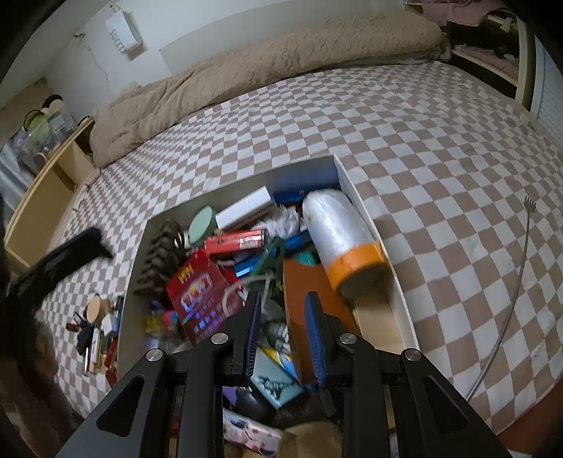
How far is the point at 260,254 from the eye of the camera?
7.99 inches

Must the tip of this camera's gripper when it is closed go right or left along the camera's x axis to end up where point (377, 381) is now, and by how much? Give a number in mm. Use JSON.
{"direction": "right", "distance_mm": 28}

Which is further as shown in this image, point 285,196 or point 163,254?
point 285,196

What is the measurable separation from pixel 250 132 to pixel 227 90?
0.407m

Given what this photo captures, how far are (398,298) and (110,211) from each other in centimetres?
82.8

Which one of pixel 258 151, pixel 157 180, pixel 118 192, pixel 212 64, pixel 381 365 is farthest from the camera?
pixel 212 64

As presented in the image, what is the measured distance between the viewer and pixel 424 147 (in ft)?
1.081

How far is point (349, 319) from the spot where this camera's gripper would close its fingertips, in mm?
48

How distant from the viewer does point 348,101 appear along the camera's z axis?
1.609 feet

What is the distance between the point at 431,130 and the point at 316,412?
0.527m

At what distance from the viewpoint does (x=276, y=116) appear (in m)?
0.537

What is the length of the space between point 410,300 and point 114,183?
102.5 cm

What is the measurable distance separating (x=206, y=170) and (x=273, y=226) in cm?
34.9

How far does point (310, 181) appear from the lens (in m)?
0.246

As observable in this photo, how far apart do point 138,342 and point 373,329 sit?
0.239 meters

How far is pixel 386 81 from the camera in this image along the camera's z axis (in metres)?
0.520

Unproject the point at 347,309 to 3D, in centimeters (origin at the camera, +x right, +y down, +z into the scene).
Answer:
(4.5, 4.7, 14.5)

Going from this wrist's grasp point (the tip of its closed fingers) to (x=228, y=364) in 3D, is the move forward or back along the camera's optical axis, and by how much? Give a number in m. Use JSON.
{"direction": "back", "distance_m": 0.060}

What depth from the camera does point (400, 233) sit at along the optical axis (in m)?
0.260

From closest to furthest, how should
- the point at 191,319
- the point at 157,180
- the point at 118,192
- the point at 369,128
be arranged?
the point at 191,319 < the point at 369,128 < the point at 157,180 < the point at 118,192

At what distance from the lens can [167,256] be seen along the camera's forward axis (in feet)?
0.689

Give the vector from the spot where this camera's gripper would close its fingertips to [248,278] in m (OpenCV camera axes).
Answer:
(-0.030, -0.007, 0.046)

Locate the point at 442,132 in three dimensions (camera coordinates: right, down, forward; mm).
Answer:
(346, -239, 336)

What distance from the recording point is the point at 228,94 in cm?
73.0

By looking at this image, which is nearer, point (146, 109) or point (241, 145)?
point (241, 145)

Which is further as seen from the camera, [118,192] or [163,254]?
[118,192]

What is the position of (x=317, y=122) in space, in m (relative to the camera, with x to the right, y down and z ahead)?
(0.083, -0.290, 0.465)
